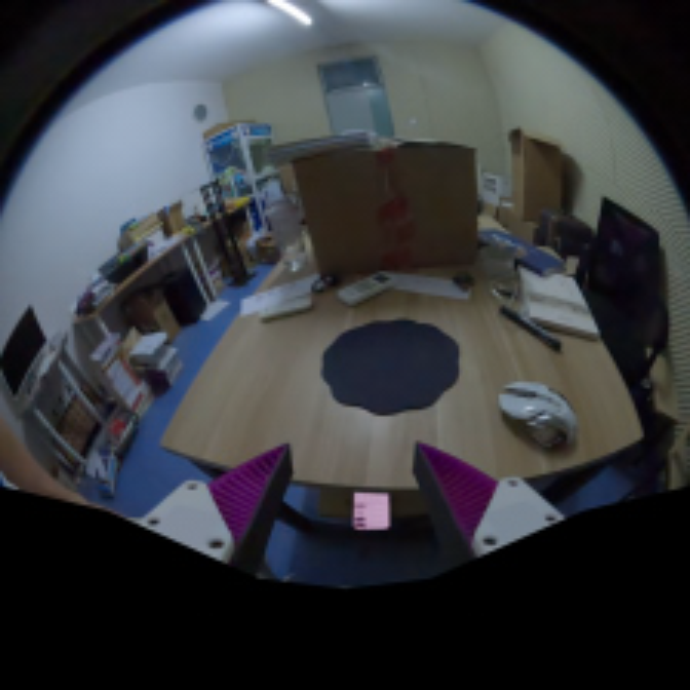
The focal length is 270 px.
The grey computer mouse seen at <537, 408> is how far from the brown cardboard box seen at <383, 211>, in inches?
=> Roughly 19.7 inches.
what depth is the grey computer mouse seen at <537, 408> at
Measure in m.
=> Roughly 0.256 metres.
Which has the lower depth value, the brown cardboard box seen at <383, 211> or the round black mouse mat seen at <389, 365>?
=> The round black mouse mat.
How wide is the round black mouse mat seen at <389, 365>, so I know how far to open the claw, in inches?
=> Roughly 8.4 inches.
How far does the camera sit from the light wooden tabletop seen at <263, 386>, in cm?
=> Roughly 42.1 centimetres.
